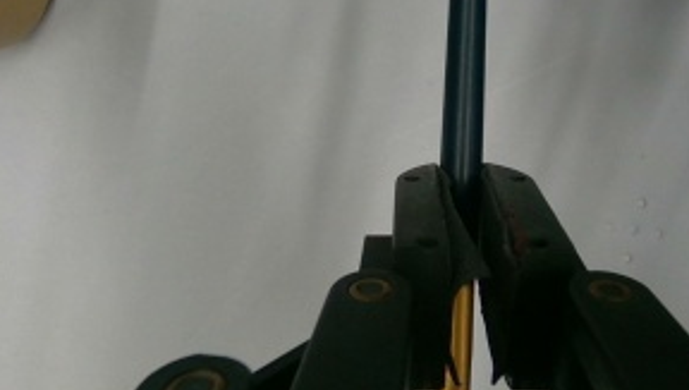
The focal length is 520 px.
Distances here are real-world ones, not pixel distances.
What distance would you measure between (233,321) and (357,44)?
4.71 inches

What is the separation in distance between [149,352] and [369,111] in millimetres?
134

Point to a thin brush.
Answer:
[465, 41]

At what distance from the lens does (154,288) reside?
21.7 centimetres

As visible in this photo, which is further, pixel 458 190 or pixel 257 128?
pixel 257 128

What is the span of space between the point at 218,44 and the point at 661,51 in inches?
6.18

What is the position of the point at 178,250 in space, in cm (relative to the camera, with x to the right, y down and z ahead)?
(-6.4, 2.1, 21.2)

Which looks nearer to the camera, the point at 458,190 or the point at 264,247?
the point at 458,190

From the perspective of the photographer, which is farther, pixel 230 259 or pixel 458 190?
pixel 230 259

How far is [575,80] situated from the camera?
0.577 feet

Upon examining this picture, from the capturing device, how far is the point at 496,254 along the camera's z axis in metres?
0.09

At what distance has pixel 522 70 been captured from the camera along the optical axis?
178mm

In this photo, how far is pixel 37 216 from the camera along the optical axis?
0.22 m

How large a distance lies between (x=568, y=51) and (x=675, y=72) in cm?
4.0

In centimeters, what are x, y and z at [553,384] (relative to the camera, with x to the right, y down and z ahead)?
(3.2, 2.9, 7.5)

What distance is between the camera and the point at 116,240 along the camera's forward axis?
0.702 feet

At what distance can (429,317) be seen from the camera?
0.253 feet

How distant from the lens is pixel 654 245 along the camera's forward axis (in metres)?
0.19
